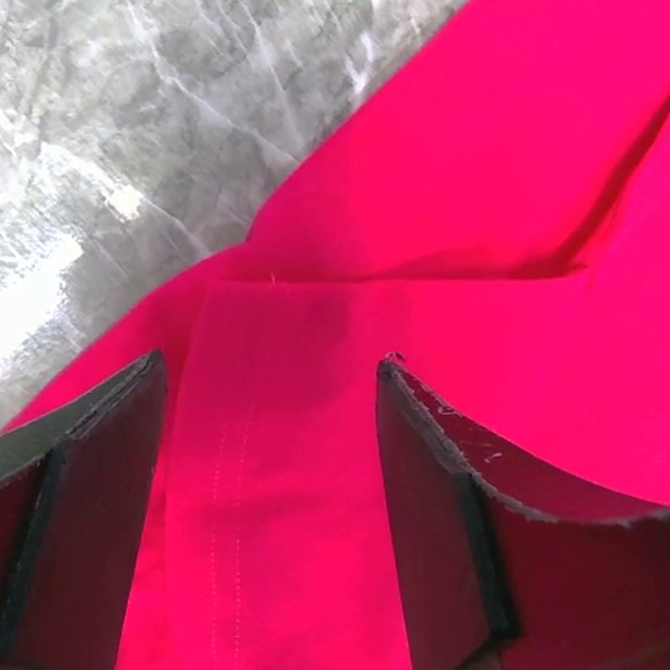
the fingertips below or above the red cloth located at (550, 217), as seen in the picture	Below.
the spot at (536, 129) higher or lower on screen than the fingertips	Higher.
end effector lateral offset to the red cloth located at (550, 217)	3.4 inches right.
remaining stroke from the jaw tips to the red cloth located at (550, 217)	2.4 inches.
